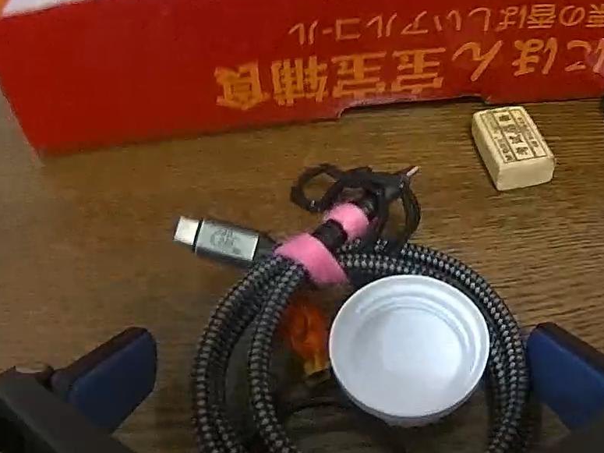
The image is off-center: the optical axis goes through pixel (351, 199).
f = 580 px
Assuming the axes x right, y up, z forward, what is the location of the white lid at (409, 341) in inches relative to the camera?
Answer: (0.7, -1.5, 5.7)
